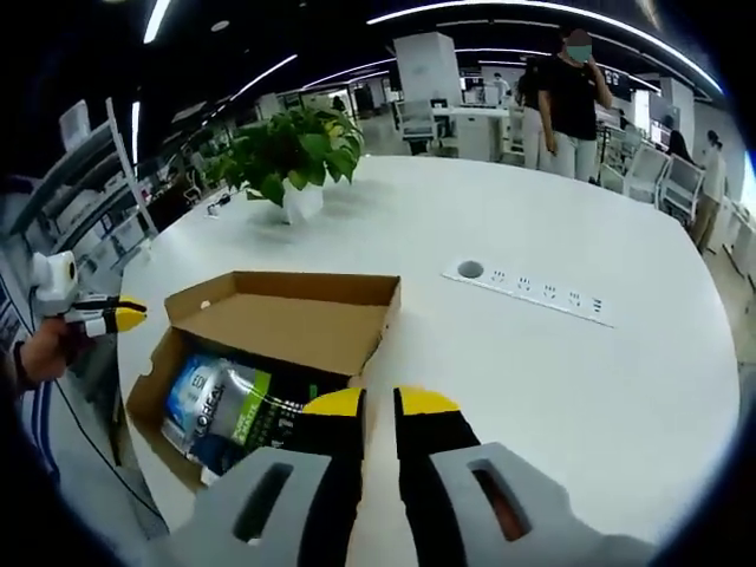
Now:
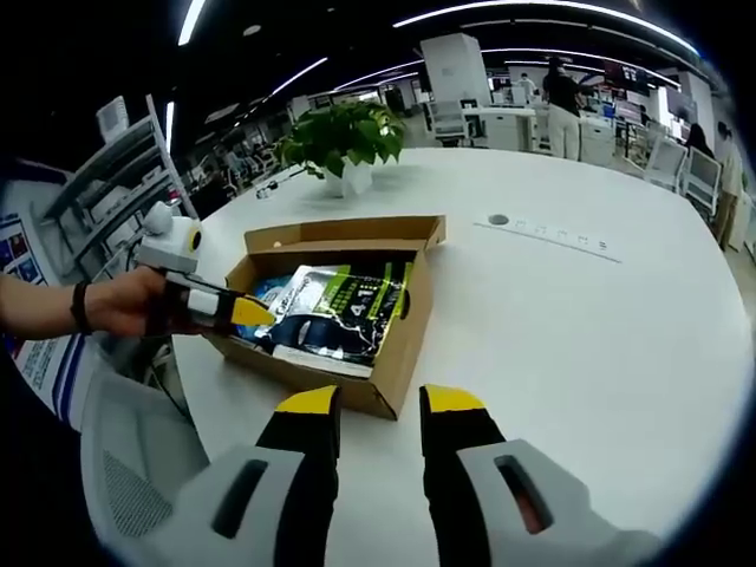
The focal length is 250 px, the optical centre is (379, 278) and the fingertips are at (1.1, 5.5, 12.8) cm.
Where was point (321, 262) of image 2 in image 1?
[243, 357]
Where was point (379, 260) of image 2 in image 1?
[303, 379]
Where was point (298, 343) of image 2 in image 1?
[222, 473]
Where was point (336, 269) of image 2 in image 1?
[253, 380]
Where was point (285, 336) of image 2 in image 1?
[209, 460]
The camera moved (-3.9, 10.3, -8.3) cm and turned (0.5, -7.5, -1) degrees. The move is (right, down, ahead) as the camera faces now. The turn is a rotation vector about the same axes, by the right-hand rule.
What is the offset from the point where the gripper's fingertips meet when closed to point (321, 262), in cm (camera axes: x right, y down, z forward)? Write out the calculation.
Same point in image 1: (243, 357)
Lens distortion: too large to triangulate
Depth by eye ~ 32.0 cm
Right of the camera = (x - centre x) * depth / focal length = (321 - 379) * 32.0 / 250 = -7.4 cm
Down from the camera = (y - centre y) * depth / focal length = (262 - 278) * 32.0 / 250 = -2.0 cm
Offset = (right, down, depth) - fingertips = (-7.4, -2.0, 32.0) - (1.1, 5.5, 12.8) = (-8.5, -7.5, 19.2) cm
Between the fingers? no
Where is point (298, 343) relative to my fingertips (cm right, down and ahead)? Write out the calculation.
Same point in image 1: (222, 473)
Lens distortion: too large to triangulate
Depth by eye ~ 22.9 cm
Right of the camera ~ -7.9 cm
Down from the camera ~ 6.3 cm
Offset = (right, down, depth) - fingertips = (-7.9, 6.3, 22.9) - (1.1, 5.5, 12.8) = (-9.0, 0.8, 10.1) cm
Between the fingers? no
